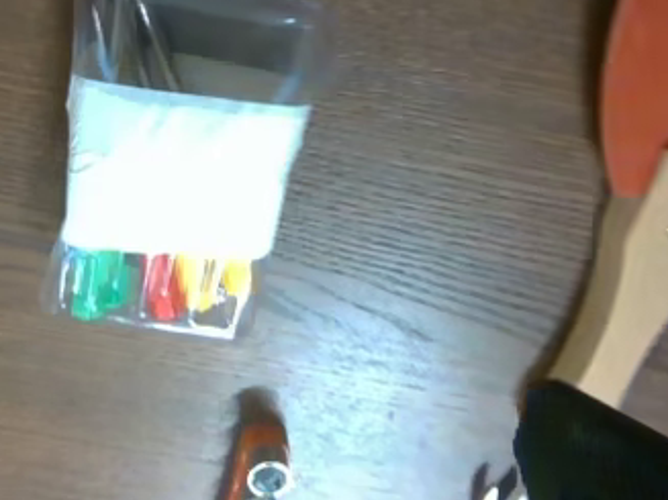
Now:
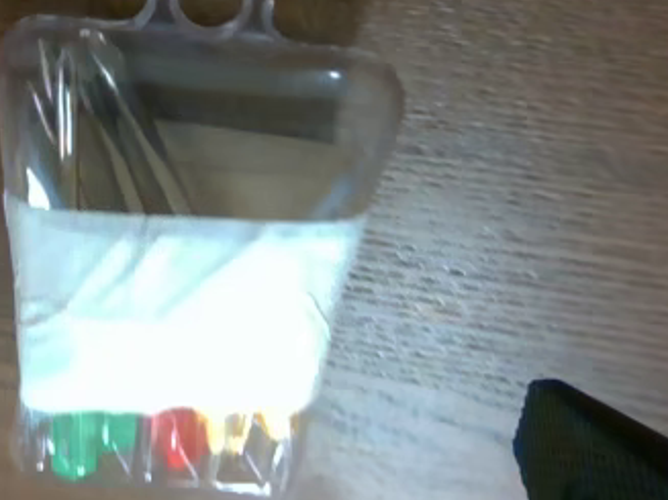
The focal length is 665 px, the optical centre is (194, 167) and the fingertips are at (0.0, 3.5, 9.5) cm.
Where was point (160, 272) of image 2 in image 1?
[173, 134]
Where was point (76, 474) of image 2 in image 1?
[88, 315]
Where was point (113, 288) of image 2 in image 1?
[141, 144]
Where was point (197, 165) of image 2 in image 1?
[196, 80]
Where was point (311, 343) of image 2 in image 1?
[270, 199]
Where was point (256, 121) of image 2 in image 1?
[238, 50]
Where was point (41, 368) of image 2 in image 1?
[83, 207]
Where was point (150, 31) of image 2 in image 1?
out of view
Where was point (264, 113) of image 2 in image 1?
[240, 51]
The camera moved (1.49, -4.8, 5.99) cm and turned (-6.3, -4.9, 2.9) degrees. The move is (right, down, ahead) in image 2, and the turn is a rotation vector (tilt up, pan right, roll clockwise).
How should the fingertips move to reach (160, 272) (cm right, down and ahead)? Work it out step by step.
Match in image 1: (173, 134)
Lens distortion: small
With the camera's turn undone = (173, 134) rotated by (6.3, 4.9, -2.9) degrees = (226, 60)
Parallax in y = 60 - 272 = -212 px
Pixels from centre = 60 - 167 = -107 px
Depth = (focal length · move down - pixels from centre · move ahead) / parallax = (665 · (-4.8) - (-107) · 5.99) / (-212) = (-3192 - (-640.93)) / (-212) = -2551.07 / (-212) = 12.0 cm
Right of the camera = (x - centre x) · depth / focal length = (160 - 194) · 12.0 / 665 = -0.6 cm
Down from the camera = (y - centre y) · depth / focal length = (272 - 167) · 12.0 / 665 = 1.9 cm
Offset = (right, down, depth) - fingertips = (-0.6, 1.9, 12.0) - (0.0, 3.5, 9.5) = (-0.6, -1.6, 2.5) cm
Between the fingers? no
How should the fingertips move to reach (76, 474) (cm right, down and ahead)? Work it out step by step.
Match in image 1: (88, 315)
Lens distortion: small
With the camera's turn undone = (88, 315) rotated by (6.3, 4.9, -2.9) degrees = (153, 242)
Parallax in y = 242 - 474 = -232 px
Pixels from centre = 242 - 167 = 75 px
Depth = (focal length · move down - pixels from centre · move ahead) / parallax = (665 · (-4.8) - 75 · 5.99) / (-232) = (-3192 - 449.25) / (-232) = -3641.25 / (-232) = 15.7 cm
Right of the camera = (x - centre x) · depth / focal length = (76 - 194) · 15.7 / 665 = -2.8 cm
Down from the camera = (y - centre y) · depth / focal length = (474 - 167) · 15.7 / 665 = 7.2 cm
Offset = (right, down, depth) - fingertips = (-2.8, 7.2, 15.7) - (0.0, 3.5, 9.5) = (-2.8, 3.7, 6.2) cm
Between the fingers? no
